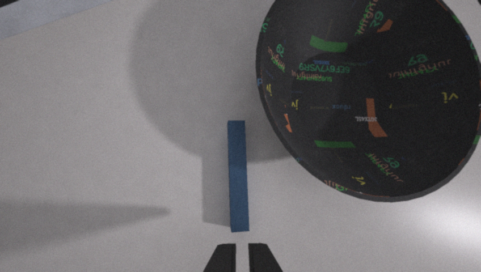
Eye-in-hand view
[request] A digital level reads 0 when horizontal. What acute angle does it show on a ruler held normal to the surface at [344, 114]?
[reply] about 90°
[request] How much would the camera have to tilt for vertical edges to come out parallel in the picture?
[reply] about 80°
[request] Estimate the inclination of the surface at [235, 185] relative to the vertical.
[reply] about 90°
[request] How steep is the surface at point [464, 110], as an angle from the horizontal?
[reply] about 58°
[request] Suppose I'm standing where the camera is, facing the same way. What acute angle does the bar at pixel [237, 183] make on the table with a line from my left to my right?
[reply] about 88°
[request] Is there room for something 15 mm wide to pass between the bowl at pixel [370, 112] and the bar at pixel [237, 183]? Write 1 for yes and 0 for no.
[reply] 1
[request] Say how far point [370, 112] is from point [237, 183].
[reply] about 132 mm
